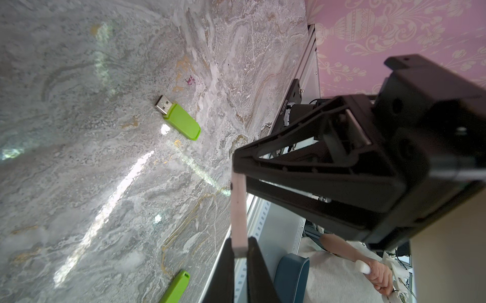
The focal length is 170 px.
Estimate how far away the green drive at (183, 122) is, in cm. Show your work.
True size: about 5.4 cm
Edges: (158, 100), (198, 136)
Size in the image = sqrt((198 - 158)^2 + (136 - 100)^2) = 54 px
Depth = focal length * true size / size in the image = 170 * 5.4 / 54 = 17.0 cm
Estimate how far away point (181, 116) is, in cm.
17.3
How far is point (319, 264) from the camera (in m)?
0.915
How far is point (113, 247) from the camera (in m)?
0.143
